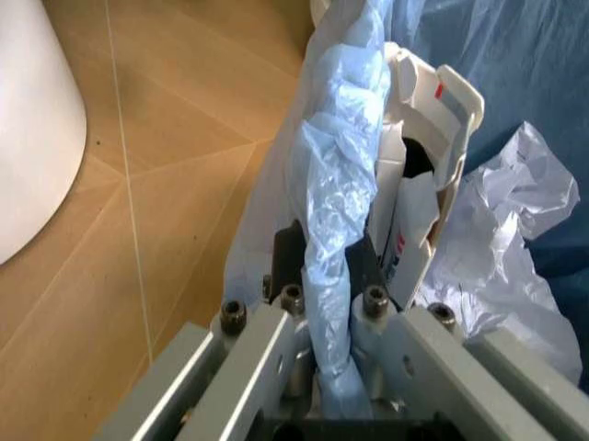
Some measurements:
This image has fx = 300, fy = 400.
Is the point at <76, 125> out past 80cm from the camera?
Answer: No.
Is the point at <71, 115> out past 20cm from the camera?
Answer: Yes.
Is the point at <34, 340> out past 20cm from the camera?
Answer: Yes.
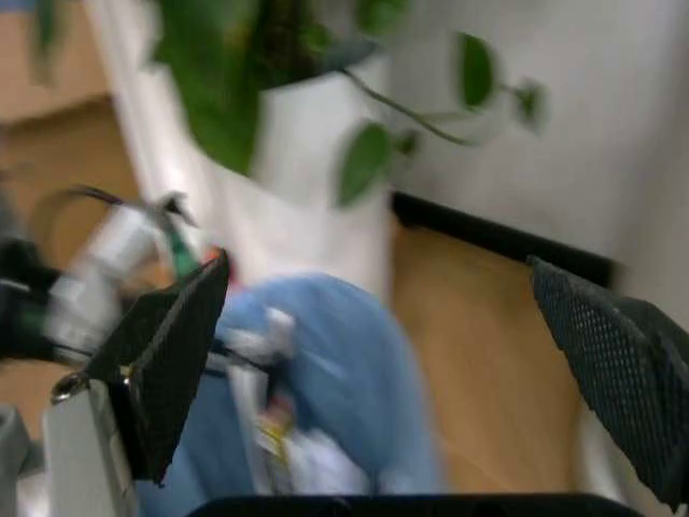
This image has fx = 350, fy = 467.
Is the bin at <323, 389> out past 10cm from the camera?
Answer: Yes.
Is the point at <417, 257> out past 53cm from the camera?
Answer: Yes.
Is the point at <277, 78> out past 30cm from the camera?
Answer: Yes.
